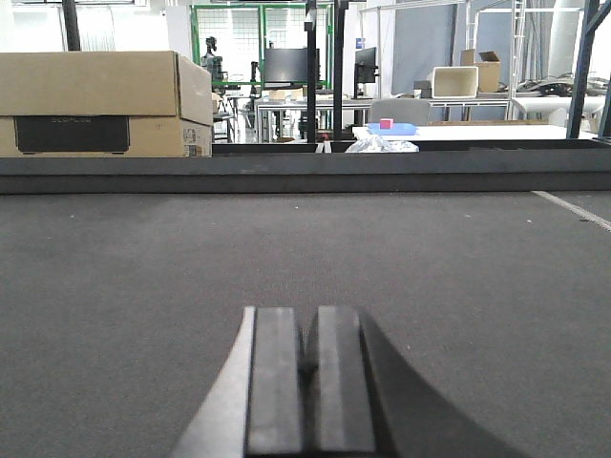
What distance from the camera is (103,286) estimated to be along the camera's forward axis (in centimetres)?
56.9

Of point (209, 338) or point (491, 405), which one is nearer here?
point (491, 405)

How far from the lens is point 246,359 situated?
96mm

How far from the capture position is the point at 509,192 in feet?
3.162

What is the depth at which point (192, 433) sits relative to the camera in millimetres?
78

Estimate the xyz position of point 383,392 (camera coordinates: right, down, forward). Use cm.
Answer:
(1.4, 3.1, 8.3)

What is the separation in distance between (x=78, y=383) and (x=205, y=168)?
0.632 meters

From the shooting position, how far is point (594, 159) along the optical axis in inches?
37.33

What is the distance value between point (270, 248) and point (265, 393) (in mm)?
597

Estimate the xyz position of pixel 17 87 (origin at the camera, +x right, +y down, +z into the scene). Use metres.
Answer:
(-0.589, -0.260, 0.978)

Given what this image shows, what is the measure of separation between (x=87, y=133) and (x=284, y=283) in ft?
2.158

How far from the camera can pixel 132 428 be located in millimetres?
339

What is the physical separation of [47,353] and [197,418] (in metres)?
0.422

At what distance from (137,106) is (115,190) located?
0.182m

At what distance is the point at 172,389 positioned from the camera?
0.381 metres

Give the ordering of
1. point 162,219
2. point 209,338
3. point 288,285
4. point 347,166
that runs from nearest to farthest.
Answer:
point 209,338
point 288,285
point 162,219
point 347,166

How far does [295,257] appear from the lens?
648 mm

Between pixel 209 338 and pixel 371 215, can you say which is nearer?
pixel 209 338

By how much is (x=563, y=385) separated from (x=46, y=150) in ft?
3.333

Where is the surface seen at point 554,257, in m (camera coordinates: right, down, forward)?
(0.325, 0.056, 0.627)

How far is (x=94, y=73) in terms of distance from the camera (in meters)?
0.967

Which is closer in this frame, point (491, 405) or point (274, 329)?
point (274, 329)

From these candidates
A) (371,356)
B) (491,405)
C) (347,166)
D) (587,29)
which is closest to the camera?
(371,356)
